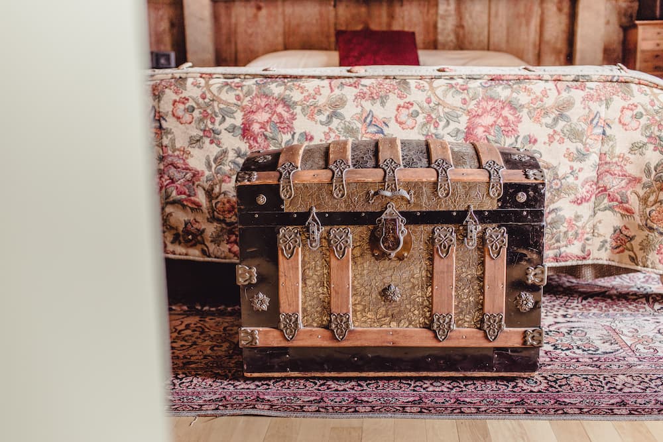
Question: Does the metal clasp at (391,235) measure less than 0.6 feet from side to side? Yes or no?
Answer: yes

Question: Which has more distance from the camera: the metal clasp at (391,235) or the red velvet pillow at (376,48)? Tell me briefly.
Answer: The red velvet pillow, by depth.

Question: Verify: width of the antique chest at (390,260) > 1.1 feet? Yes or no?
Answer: yes

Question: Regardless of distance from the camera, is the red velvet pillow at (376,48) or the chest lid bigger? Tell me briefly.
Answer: The bigger one is the chest lid.

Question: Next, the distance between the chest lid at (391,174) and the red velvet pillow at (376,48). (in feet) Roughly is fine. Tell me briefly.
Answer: 8 feet

